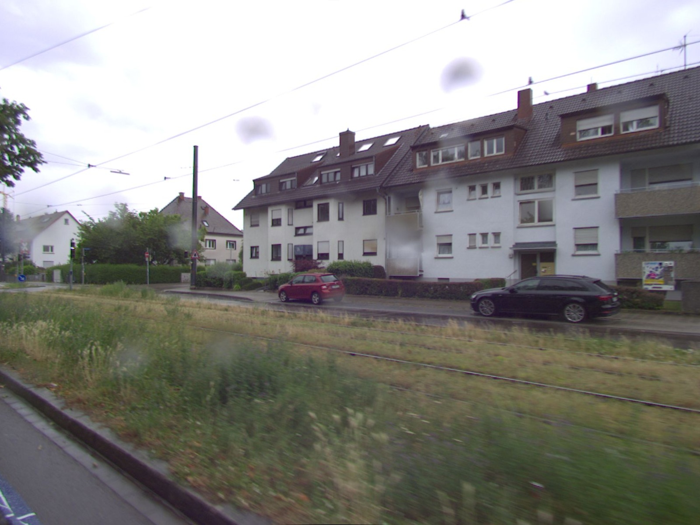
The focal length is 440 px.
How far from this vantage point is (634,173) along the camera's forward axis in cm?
2187

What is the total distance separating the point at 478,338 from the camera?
1024 centimetres

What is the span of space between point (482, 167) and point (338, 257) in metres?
11.6

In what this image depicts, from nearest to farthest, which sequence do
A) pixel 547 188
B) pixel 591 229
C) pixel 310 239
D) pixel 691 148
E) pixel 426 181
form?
pixel 691 148 → pixel 591 229 → pixel 547 188 → pixel 426 181 → pixel 310 239

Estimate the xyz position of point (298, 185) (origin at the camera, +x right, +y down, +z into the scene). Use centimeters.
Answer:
(-425, -607, 3546)

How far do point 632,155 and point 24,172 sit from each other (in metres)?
24.1

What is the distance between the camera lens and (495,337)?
10.0m

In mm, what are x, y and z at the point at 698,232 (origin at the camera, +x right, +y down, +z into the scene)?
(15736, -1332, 20242)

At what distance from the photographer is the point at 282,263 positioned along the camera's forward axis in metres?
34.7

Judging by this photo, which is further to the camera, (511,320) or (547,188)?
(547,188)

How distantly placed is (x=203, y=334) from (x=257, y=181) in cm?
3001

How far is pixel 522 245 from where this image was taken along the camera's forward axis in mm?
24020

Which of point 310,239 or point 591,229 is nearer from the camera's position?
point 591,229

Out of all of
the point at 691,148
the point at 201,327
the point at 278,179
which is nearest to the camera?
the point at 201,327

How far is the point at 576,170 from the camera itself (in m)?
22.2

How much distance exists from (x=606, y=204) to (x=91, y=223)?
4684 cm

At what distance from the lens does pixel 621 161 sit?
2122 cm

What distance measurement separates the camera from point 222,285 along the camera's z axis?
33176 millimetres

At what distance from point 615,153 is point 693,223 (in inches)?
182

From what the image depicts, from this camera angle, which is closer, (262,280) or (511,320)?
(511,320)

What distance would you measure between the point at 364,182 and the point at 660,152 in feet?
54.7

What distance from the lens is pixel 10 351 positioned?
252 inches

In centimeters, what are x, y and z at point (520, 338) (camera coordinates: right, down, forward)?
(379, 165, 984)
